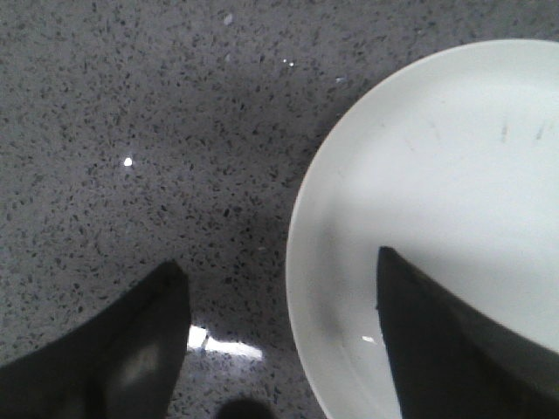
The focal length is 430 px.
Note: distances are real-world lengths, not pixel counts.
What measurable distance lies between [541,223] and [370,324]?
0.269ft

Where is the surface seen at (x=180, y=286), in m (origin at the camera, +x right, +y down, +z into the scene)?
(-0.026, 0.025, 0.111)

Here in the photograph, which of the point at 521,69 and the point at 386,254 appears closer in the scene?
the point at 386,254

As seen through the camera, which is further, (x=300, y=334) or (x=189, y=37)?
(x=189, y=37)

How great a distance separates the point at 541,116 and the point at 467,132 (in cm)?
3.1

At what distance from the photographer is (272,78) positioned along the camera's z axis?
0.19 m

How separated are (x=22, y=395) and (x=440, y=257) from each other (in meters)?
0.16

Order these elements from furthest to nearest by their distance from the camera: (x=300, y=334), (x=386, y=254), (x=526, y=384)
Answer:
(x=300, y=334) → (x=386, y=254) → (x=526, y=384)

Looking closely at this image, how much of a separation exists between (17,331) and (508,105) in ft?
0.75

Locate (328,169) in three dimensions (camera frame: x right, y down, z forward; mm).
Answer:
(19, -8, 172)

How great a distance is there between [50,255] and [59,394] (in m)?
0.14

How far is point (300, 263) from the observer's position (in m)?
0.17

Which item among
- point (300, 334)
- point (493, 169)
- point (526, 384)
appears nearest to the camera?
point (526, 384)

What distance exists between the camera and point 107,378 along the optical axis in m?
0.07

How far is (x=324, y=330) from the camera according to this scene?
0.17 meters

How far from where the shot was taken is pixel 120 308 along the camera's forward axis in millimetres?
92

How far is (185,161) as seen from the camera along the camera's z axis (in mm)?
188

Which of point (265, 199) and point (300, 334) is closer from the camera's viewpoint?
point (300, 334)

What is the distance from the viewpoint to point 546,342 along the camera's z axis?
0.17 metres

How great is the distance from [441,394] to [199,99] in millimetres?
150

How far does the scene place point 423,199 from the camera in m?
0.18

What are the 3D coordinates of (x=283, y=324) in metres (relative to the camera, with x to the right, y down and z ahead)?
(0.001, 0.056, 0.179)

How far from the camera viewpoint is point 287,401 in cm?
17.5
